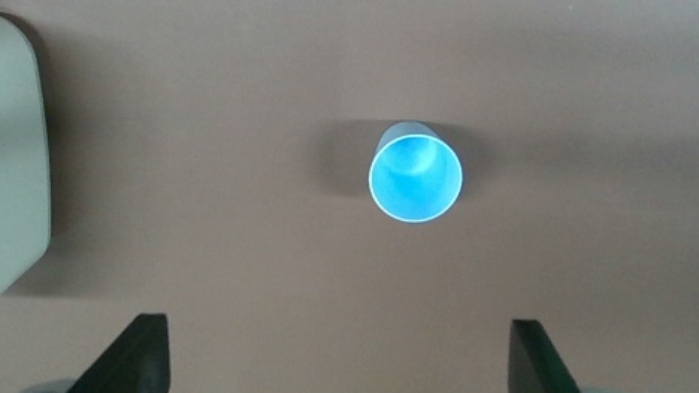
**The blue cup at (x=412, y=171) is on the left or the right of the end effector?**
right

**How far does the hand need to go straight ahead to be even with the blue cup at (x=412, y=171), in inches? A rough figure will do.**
15

